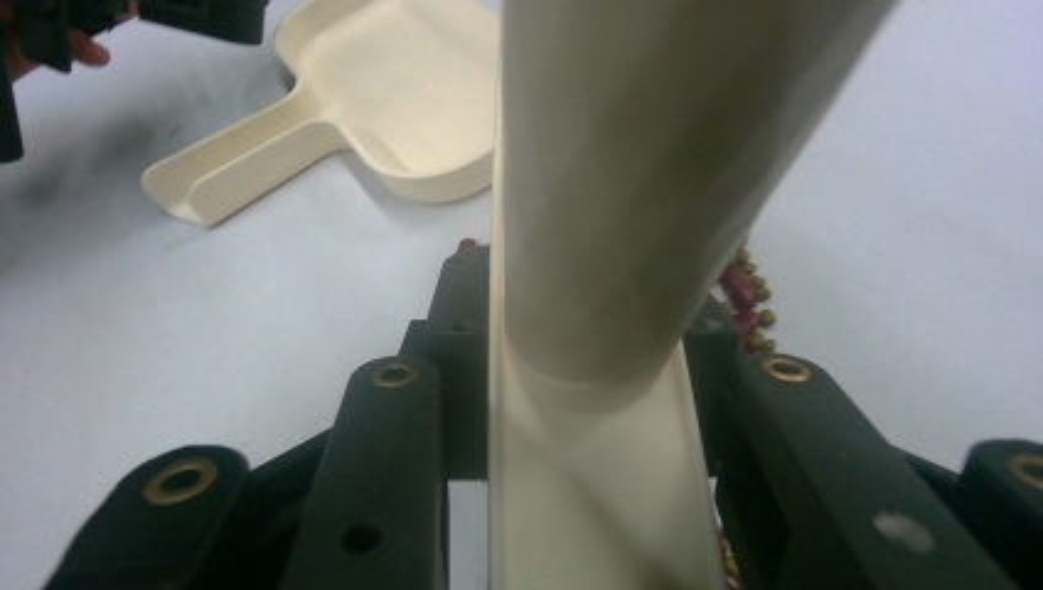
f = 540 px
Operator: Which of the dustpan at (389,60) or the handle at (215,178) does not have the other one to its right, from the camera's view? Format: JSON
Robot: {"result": "the dustpan"}
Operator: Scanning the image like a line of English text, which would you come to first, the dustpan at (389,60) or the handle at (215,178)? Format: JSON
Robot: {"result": "the handle"}
